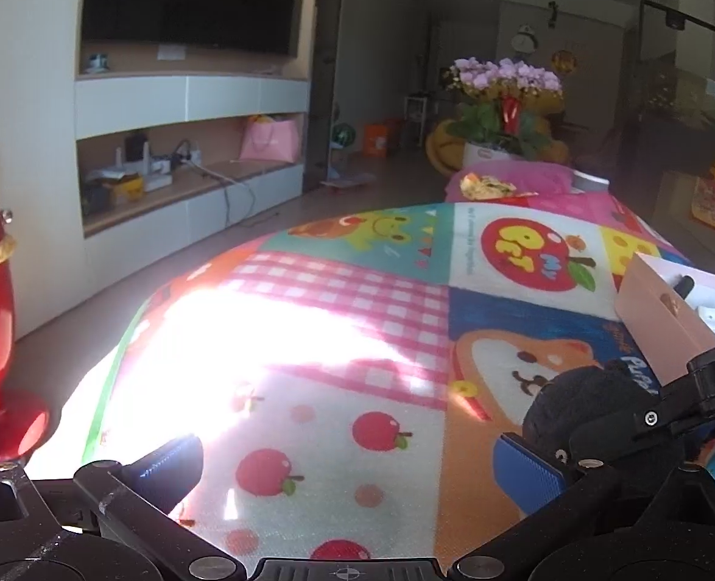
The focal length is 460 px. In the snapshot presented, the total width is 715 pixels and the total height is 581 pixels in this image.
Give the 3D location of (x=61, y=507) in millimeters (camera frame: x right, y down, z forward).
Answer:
(-62, 45, 73)

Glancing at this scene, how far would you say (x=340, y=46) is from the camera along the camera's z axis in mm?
3174

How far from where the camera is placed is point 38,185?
3.585 ft

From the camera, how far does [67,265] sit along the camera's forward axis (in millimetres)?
1279

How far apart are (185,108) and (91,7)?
629 mm

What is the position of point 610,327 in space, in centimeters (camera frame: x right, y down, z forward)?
(24.7, 3.2, 39.6)

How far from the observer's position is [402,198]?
307.1 cm

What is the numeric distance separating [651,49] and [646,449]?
175.17 inches

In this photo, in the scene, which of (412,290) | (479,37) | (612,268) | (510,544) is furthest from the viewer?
(479,37)

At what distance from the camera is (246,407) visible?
9.85 inches

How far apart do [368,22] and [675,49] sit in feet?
9.187

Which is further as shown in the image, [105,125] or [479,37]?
[479,37]

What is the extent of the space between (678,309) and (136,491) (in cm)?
37.6

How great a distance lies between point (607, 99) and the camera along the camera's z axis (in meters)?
4.341

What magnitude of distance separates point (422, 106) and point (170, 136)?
370.4cm

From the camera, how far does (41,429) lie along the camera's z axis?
78.6 centimetres

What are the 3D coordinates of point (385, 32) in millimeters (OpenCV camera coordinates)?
(297, -2610, 4074)

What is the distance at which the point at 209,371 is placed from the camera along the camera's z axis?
0.278 m

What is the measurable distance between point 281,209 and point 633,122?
2100mm

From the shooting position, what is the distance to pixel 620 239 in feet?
1.756

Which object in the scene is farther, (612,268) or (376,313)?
(612,268)

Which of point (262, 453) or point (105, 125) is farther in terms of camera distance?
point (105, 125)

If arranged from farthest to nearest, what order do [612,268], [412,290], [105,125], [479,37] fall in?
[479,37]
[105,125]
[612,268]
[412,290]
